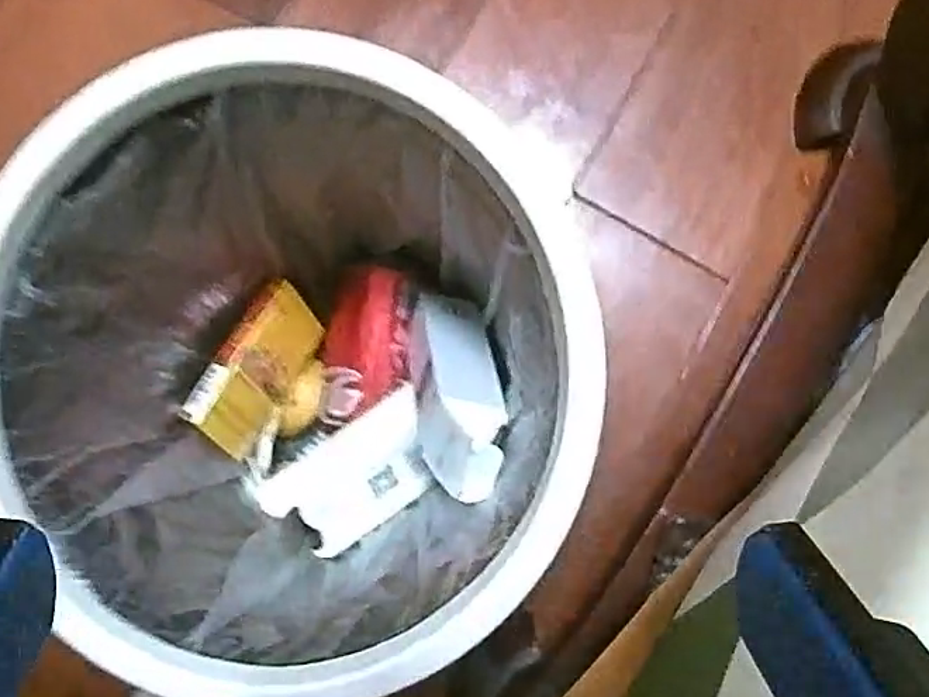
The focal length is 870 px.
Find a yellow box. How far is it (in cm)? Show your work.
Position in the image: (255, 369)
Edge pixels: (207, 438), (305, 302)
Span in the image = √((305 − 207)² + (438 − 302)²) = 168 px
Physical span ≈ 9.9 cm
Depth = focal length × physical span ÷ span in the image = 870 × 9.9 ÷ 168 = 51.3 cm
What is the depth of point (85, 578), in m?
0.32
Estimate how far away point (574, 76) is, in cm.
59.1
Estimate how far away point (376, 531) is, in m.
0.46
